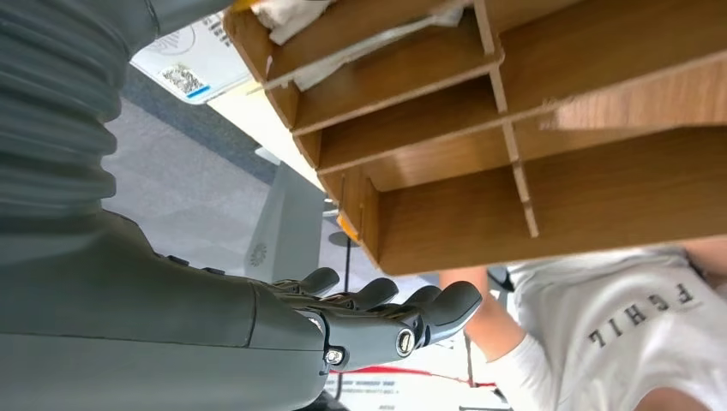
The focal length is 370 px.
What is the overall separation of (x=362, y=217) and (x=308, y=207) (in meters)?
1.282

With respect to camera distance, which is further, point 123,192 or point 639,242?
point 123,192

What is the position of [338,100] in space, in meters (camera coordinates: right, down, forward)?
(-0.012, -0.053, 0.179)

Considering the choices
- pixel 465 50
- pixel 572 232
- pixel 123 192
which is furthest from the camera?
pixel 123 192

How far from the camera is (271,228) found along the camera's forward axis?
1.385 metres

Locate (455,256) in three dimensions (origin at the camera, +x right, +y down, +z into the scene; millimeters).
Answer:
(56, 28, 221)

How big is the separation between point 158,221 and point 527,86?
272.2cm

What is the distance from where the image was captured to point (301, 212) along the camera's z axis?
146.2 centimetres

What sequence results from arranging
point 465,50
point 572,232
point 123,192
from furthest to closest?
point 123,192 > point 572,232 > point 465,50

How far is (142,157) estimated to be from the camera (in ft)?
5.831

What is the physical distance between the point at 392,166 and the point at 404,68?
8.4 centimetres

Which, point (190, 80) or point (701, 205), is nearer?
point (701, 205)

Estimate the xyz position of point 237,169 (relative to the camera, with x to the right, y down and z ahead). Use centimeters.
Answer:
(-63.2, -20.4, 185.8)

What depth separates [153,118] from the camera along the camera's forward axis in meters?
1.514

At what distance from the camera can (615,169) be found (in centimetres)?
20.1

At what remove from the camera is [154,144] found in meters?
1.678

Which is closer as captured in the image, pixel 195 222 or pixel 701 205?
pixel 701 205

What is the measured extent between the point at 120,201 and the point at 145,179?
404 mm

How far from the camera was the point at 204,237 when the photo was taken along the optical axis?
269.7 cm

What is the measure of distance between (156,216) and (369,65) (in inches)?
101.91

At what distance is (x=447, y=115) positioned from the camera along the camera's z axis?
0.575 ft

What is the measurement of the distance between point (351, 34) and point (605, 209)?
158 millimetres

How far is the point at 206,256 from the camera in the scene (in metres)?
3.095
